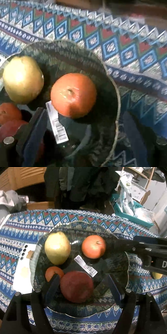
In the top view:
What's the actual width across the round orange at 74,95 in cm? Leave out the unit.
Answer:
6.0
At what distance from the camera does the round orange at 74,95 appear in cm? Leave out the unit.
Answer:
18.6
